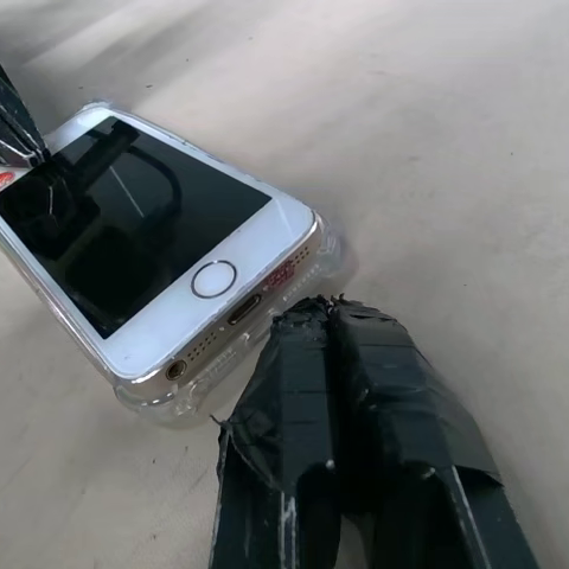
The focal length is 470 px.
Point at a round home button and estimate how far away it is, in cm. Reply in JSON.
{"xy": [213, 279], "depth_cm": 10.6}
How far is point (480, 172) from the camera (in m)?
0.12
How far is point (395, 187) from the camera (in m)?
0.13
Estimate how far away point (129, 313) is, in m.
0.10
